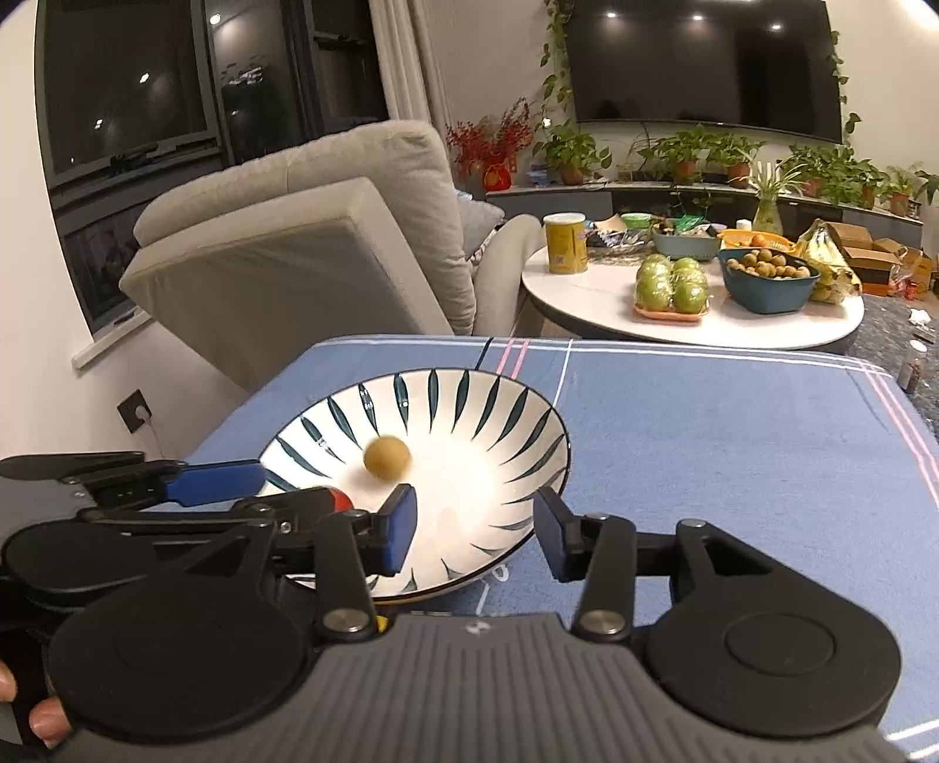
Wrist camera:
From the image, the width of the small yellow-brown fruit near (385, 459) is estimated at 1.1 in.
The distance of the small yellow-brown fruit near (385, 459) from the blue cloth near (733, 423) is about 9.0 in.
The distance from the camera to the blue cloth near (733, 423) comes out to 10.1 in.
